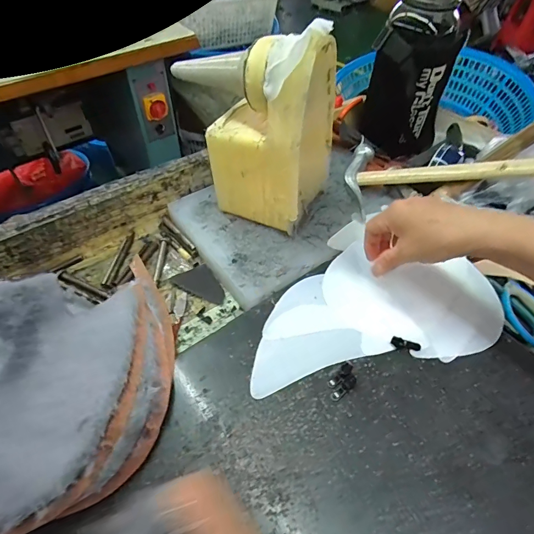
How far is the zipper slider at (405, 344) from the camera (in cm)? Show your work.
Edges: (390, 340), (420, 350)
Real span ≈ 3.1 cm
Span in the image = sqrt((420 - 390)^2 + (350 - 340)^2) = 32 px
Focal length ≈ 370 px
Depth = focal length * real span / span in the image = 370 * 3.1 / 32 = 35.8 cm
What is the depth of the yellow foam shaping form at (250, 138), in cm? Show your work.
Edges: (289, 33), (289, 234)
Real span ≈ 23.4 cm
Span in the image = 234 - 33 = 201 px
Depth = focal length * real span / span in the image = 370 * 23.4 / 201 = 43.1 cm
